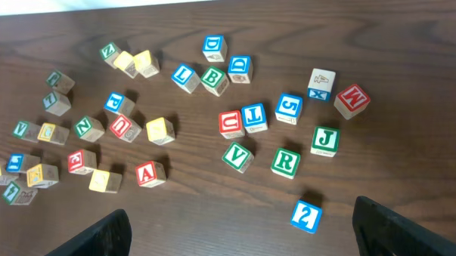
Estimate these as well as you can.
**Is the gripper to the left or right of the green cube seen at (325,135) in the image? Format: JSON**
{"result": "left"}

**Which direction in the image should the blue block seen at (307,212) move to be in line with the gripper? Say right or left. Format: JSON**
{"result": "left"}

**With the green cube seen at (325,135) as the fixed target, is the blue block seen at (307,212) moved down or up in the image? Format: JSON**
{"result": "up"}

